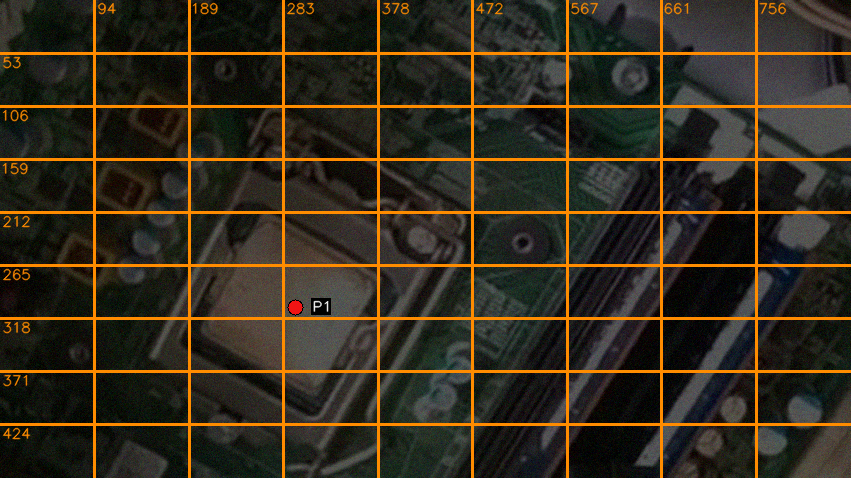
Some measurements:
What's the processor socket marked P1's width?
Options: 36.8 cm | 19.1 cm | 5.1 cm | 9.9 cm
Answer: 5.1 cm
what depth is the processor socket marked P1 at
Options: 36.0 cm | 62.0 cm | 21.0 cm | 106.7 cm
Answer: 21.0 cm
